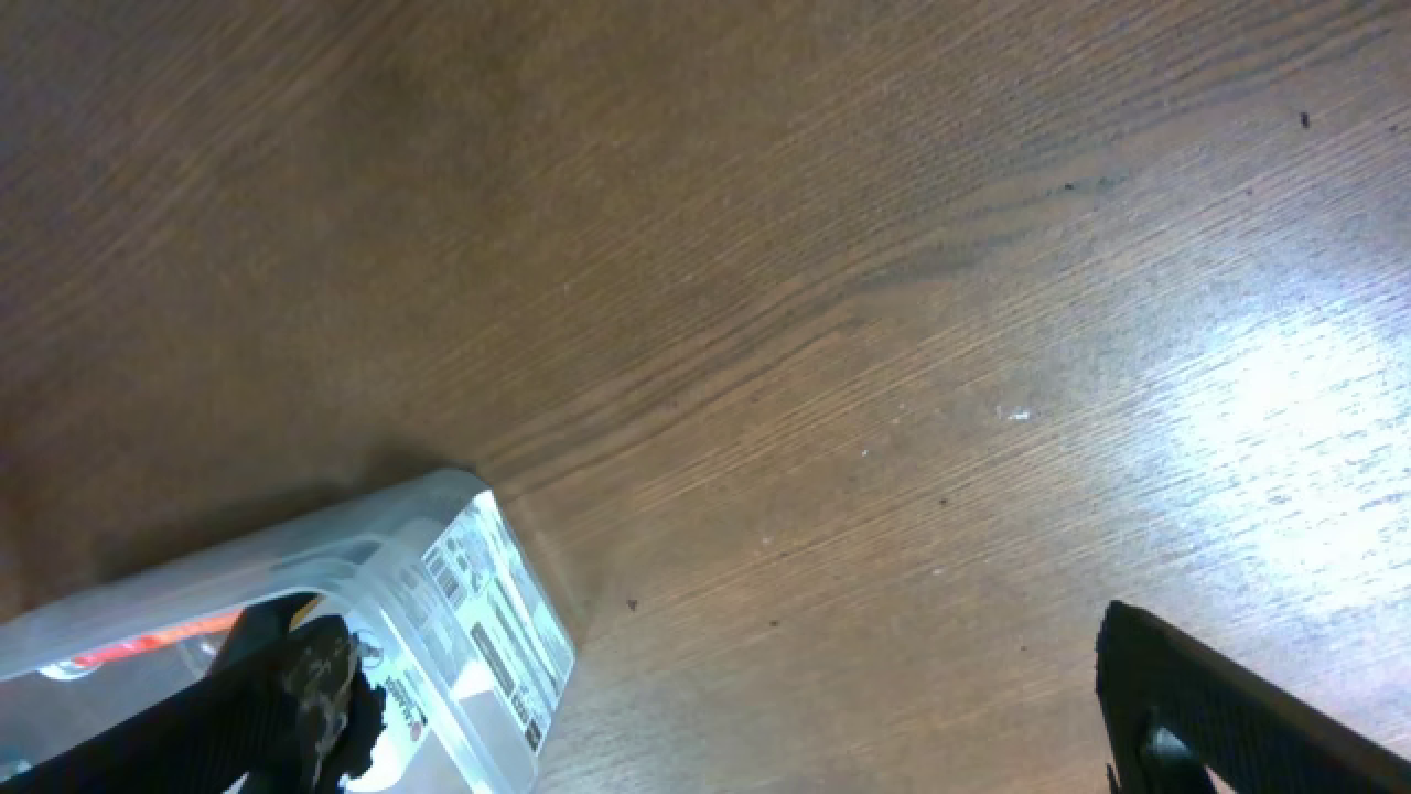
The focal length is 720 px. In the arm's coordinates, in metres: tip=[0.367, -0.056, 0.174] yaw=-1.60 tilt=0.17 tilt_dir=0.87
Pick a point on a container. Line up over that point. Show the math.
Container: pixel (408, 559)
Going straight down, the gripper lands at: (768, 333)
Error right in the picture ≈ -0.118 m
Error up in the picture ≈ -0.068 m
Picture right, in the arm's axes = (cos(yaw), sin(yaw)) = (cos(-1.60), sin(-1.60)) = (-0.029, -1.000)
Picture up, in the arm's axes = (-sin(yaw), cos(yaw)) = (1.000, -0.029)
Move = error right × picture right + error up × picture up = -0.118 × (-0.029, -1.000) + (-0.068) × (1.000, -0.029) = (-0.065, 0.120) m
Target = tip + move = (0.367, -0.056) + (-0.065, 0.120) = (0.302, 0.064) m
Distance to move = √((-0.065)² + 0.120²) = 0.136 m
Lined up to begin with (within 0.02 m)? 0.136 ≥ 0.02, so no
